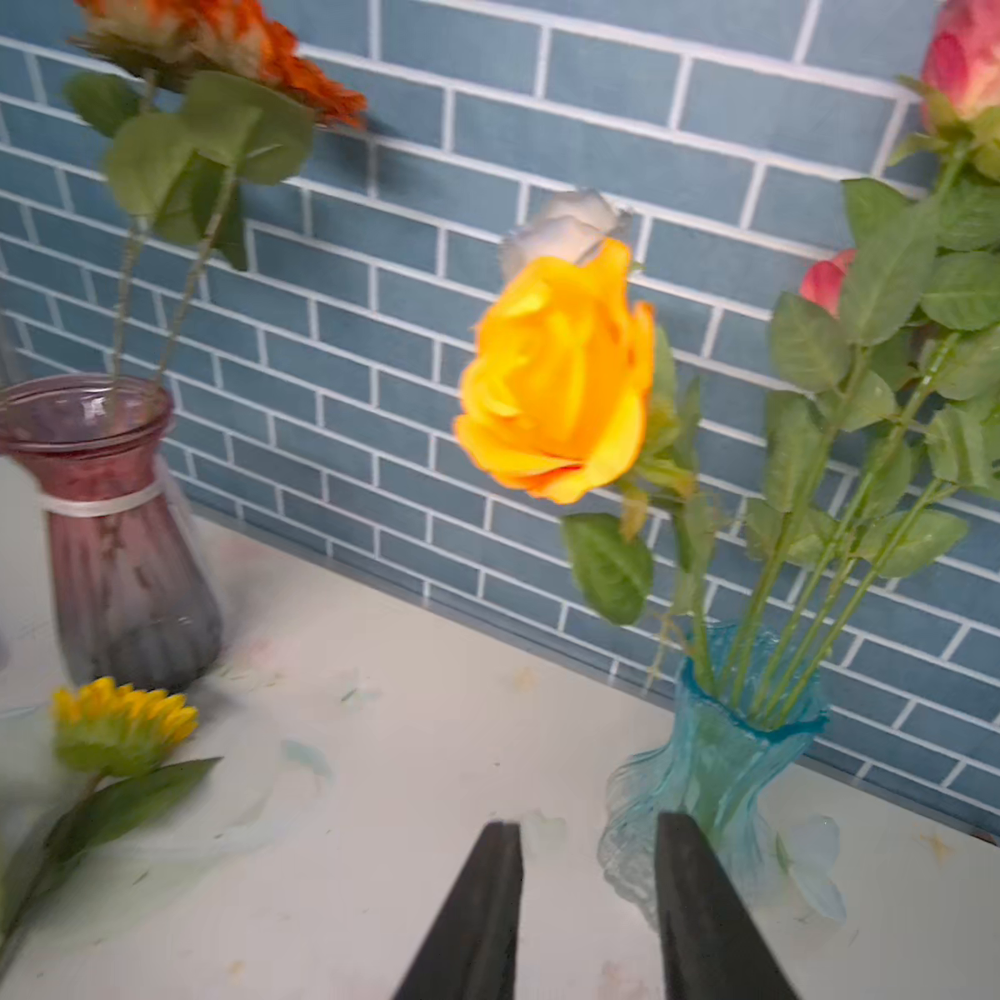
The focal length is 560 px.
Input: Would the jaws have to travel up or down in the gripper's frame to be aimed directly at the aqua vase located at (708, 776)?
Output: down
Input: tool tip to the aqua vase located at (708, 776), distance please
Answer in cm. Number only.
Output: 24.3
